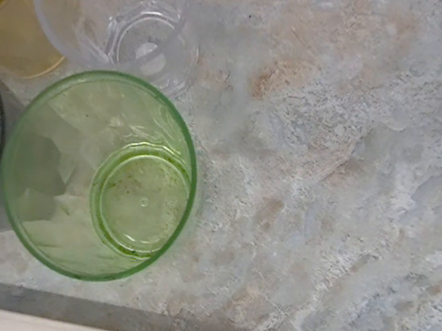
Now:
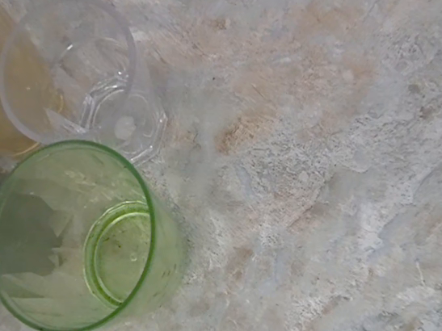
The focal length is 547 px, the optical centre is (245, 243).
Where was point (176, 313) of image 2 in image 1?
[199, 261]
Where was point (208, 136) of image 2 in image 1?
[241, 78]
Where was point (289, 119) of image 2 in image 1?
[328, 69]
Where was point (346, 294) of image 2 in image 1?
[375, 253]
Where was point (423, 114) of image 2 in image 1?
out of view
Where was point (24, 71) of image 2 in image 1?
out of view
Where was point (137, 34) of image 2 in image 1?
out of view
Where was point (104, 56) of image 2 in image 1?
out of view
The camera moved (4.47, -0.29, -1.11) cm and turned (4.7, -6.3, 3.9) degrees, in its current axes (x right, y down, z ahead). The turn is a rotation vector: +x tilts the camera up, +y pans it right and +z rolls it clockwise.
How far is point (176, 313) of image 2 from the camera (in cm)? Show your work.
In image 1: (199, 261)
Lens distortion: small
Without the rotation = (199, 261) rotated by (-4.7, 6.3, -3.9) degrees = (262, 307)
Shift in x = 262 - 176 = 86 px
Pixels from centre = 262 - 245 = 17 px
Depth = (focal length * move right - pixels from centre * move ahead) / shift = (547 * 4.47 - 17 * (-1.11)) / 86 = (2445.09 - (-18.87)) / 86 = 2463.96 / 86 = 28.7 cm
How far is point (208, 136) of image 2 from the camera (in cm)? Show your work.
In image 1: (241, 78)
Lens distortion: small, but non-square pixels can throw off triangulation
Estimated depth ~ 29.7 cm
